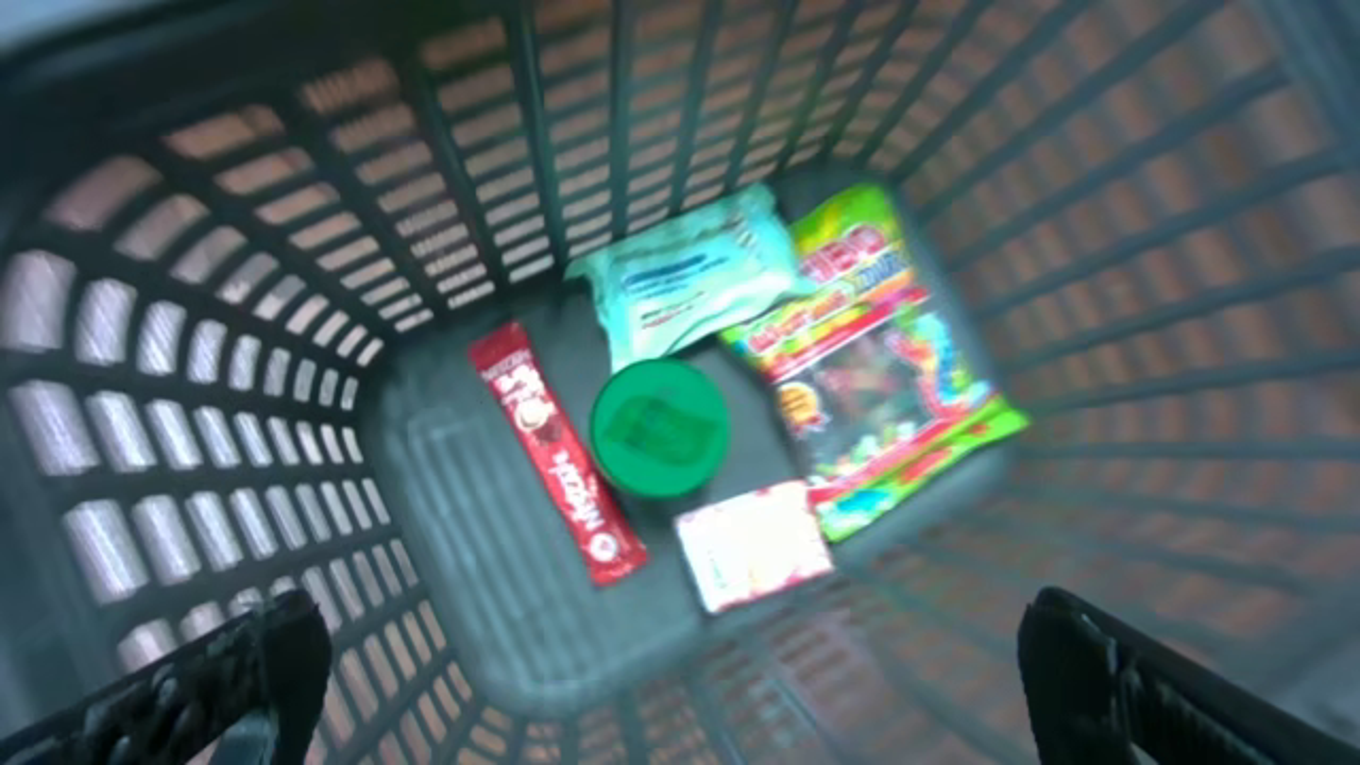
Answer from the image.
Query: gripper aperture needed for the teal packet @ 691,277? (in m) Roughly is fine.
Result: 0.07m wide.
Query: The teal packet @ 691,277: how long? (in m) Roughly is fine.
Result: About 0.12m.
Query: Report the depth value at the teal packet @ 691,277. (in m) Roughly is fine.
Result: The depth is 0.39m.
